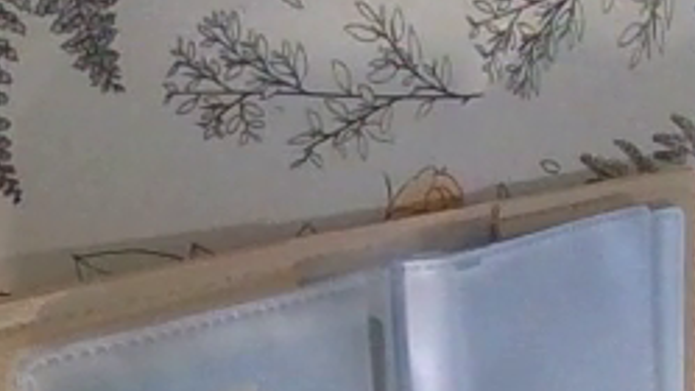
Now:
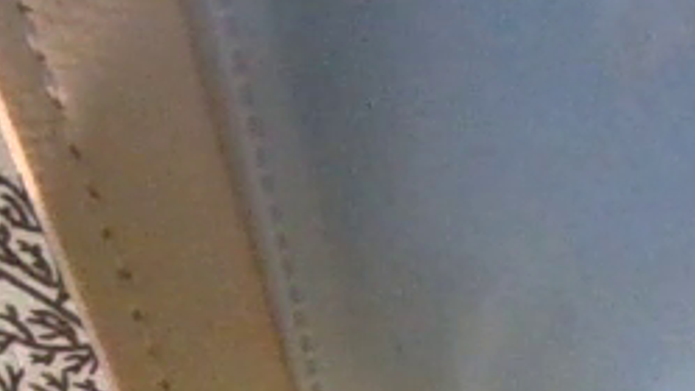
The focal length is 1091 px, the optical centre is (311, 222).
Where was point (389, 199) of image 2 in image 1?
out of view
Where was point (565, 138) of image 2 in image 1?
out of view
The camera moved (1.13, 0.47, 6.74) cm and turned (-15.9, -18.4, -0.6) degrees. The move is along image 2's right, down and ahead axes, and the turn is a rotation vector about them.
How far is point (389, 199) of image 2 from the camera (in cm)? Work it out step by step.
Match in image 1: out of view, so can't triangulate
Depth by eye ~ 7.5 cm
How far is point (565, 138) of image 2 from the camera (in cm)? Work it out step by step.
Match in image 1: out of view, so can't triangulate
Depth by eye ~ 7.8 cm
